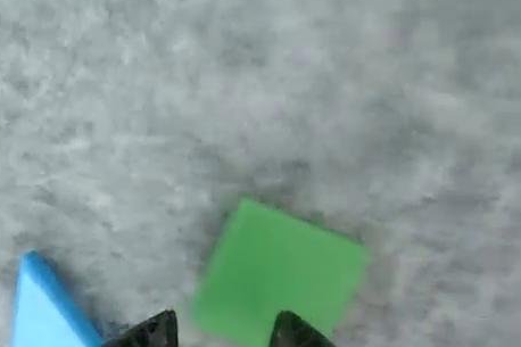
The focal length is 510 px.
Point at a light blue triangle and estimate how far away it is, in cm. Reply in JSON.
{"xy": [44, 321], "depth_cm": 13.2}
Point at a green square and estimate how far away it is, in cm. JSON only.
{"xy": [281, 272], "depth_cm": 12.9}
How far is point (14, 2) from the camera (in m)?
0.118
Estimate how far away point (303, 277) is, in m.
0.129
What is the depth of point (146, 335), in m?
0.119
